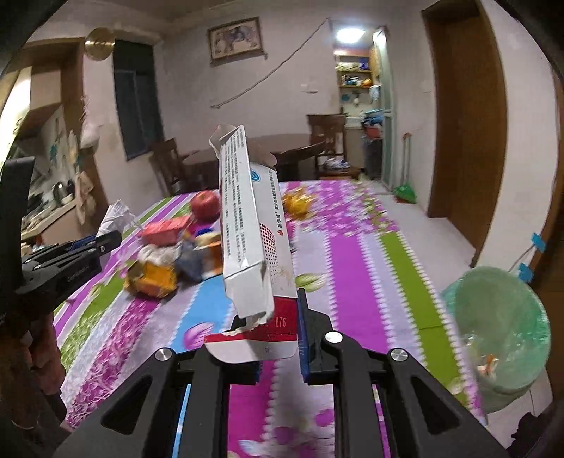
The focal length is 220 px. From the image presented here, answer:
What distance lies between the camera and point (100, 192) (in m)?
1.185

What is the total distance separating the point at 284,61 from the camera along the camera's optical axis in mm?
1719

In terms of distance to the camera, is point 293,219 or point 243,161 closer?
point 243,161

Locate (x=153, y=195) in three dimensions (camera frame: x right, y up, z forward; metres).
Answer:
(-1.278, 0.444, 1.842)

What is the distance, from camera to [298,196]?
481 mm

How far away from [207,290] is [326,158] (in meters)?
2.164

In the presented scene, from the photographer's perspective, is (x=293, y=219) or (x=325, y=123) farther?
(x=325, y=123)

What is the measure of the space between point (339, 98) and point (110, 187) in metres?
2.341

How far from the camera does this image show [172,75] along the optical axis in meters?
1.785

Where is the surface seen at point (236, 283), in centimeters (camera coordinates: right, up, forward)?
(-1.7, -1.6, 7.6)

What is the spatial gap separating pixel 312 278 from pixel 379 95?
3.268 metres

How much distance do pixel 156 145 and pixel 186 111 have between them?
713 mm

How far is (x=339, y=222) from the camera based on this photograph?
431 mm

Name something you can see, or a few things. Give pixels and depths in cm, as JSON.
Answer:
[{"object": "bench", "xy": [355, 278], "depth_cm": 28.8}, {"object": "long carton", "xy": [249, 225], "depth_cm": 8.4}]

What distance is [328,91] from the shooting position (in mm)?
1871

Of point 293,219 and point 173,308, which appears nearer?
point 173,308

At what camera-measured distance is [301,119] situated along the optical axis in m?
2.066

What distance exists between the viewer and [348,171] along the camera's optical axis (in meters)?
1.875
